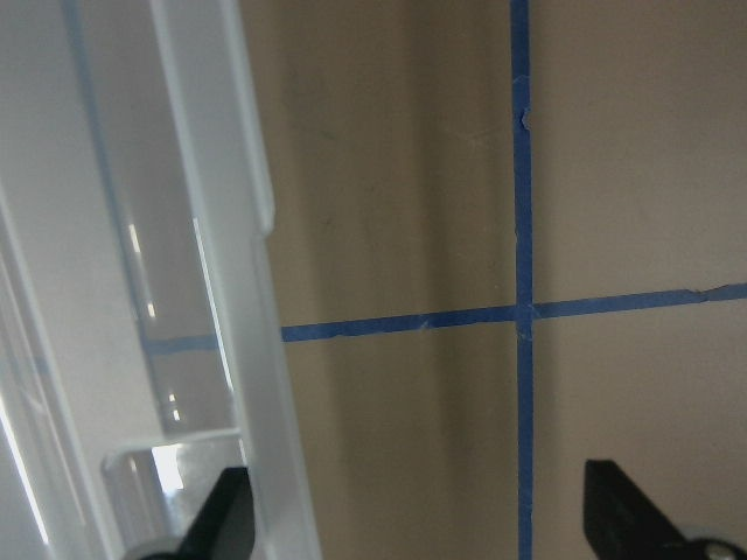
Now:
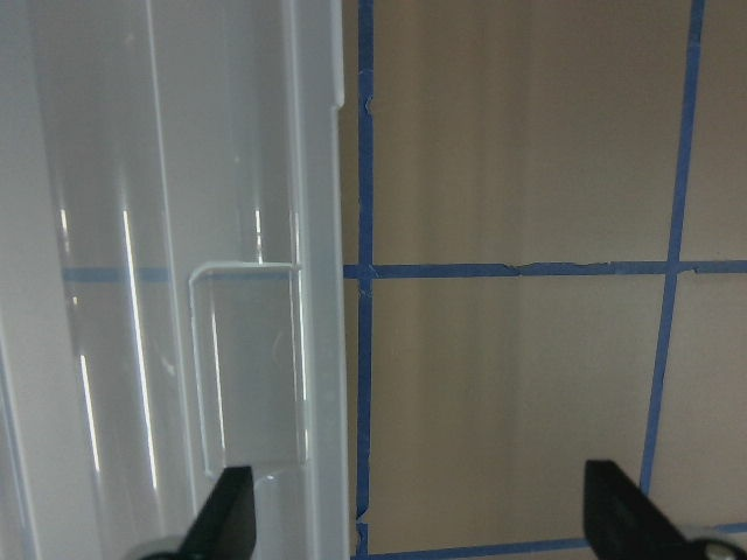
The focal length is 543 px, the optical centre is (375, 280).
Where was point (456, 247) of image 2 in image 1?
[631, 276]
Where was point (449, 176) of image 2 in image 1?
[623, 193]
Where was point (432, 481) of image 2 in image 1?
hidden
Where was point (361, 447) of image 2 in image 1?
[522, 503]
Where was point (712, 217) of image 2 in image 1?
out of view
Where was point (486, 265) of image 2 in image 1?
[666, 293]
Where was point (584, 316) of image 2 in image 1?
out of view
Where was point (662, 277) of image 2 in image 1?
out of view
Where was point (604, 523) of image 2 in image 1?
on the gripper
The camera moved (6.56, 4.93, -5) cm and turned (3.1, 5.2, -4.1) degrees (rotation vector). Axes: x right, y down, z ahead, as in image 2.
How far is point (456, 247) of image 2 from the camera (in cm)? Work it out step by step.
Match in image 1: (631, 276)
Lens distortion: small
Corrected for the turn = (631, 276) rotated by (-3.1, -5.2, 4.1) degrees = (572, 321)
Disparity in x = 572 - 456 = 116 px
Pixels from centre = 572 - 375 = 197 px
Depth = (focal length × move right - pixels from centre × move ahead) / disparity = (543 × 6.56 - 197 × (-5)) / 116 = (3562.08 - (-985)) / 116 = 4547.08 / 116 = 39.2 cm
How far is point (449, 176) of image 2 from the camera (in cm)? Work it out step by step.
Match in image 1: (623, 193)
Lens distortion: small
Corrected for the turn = (623, 193) rotated by (-3.1, -5.2, 4.1) degrees = (569, 241)
Disparity in x = 569 - 449 = 120 px
Pixels from centre = 569 - 375 = 194 px
Depth = (focal length × move right - pixels from centre × move ahead) / disparity = (543 × 6.56 - 194 × (-5)) / 120 = (3562.08 - (-970)) / 120 = 4532.08 / 120 = 37.8 cm
